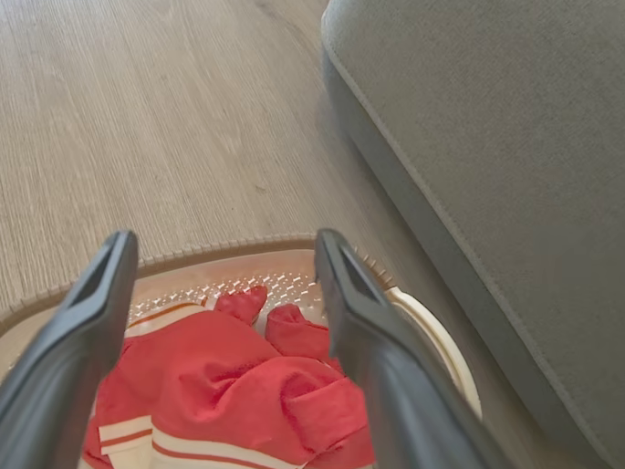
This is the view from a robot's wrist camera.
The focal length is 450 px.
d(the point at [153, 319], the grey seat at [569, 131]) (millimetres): 314
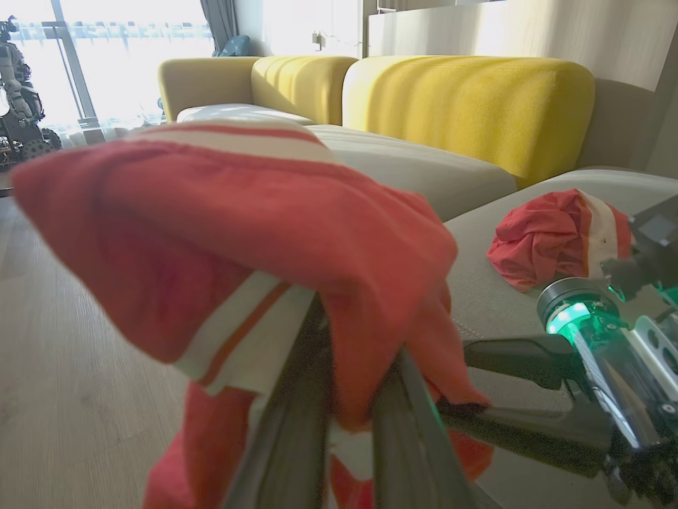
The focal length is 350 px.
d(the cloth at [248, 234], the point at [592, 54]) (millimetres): 1435
